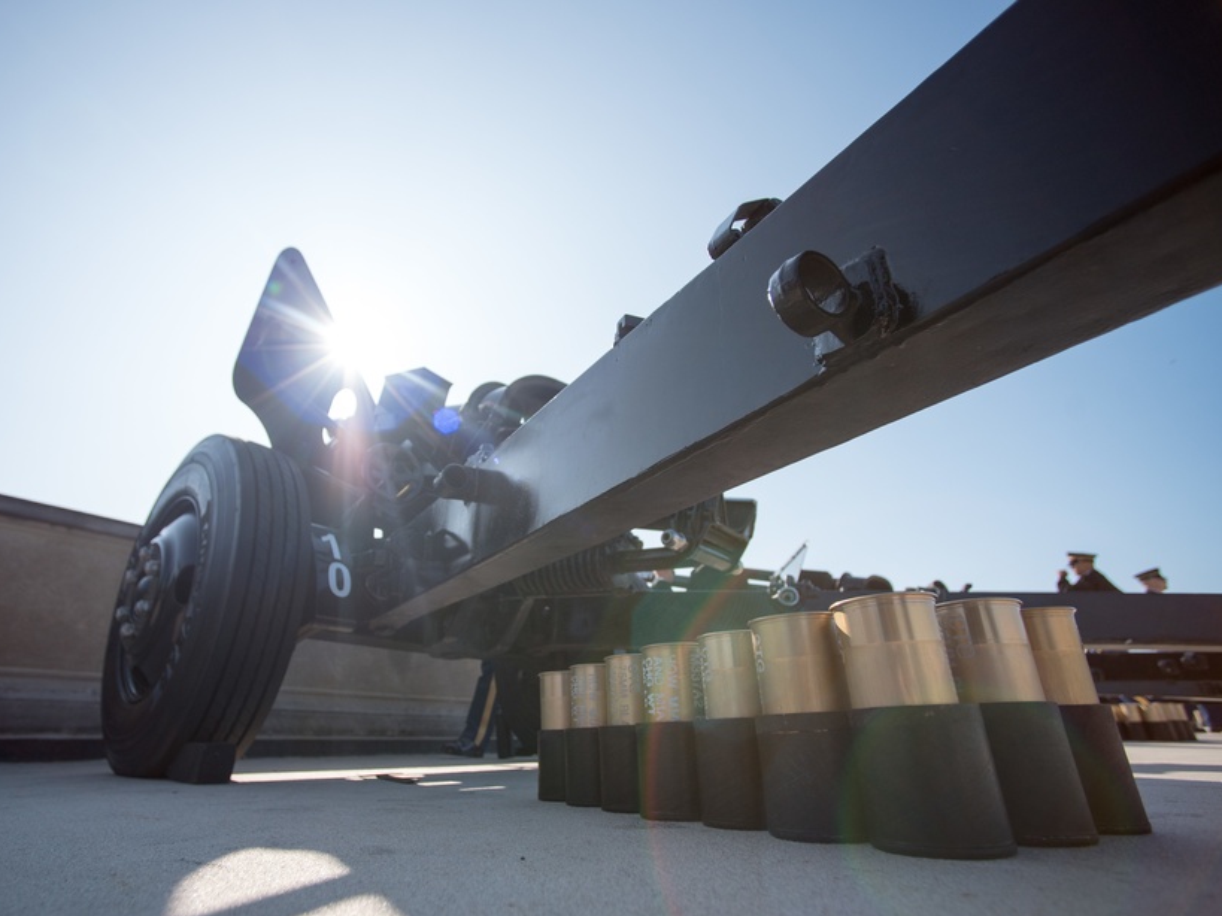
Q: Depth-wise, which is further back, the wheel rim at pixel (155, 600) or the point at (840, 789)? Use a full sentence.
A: For the wheel rim at pixel (155, 600) versus the point at (840, 789), the deeper object is the wheel rim at pixel (155, 600).
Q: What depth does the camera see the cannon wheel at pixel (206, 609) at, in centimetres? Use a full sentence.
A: Along the camera's viewing axis, the cannon wheel at pixel (206, 609) is 186.6 cm out.
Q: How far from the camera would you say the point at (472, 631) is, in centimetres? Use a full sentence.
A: The camera sees the point at (472, 631) at a depth of 266.6 cm.
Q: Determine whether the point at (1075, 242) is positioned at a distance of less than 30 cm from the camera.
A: No
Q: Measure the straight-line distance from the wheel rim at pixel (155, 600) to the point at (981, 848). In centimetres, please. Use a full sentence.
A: Measured in 3D, the distance from the wheel rim at pixel (155, 600) to the point at (981, 848) is 199.9 cm.
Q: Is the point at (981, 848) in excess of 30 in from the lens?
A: Yes
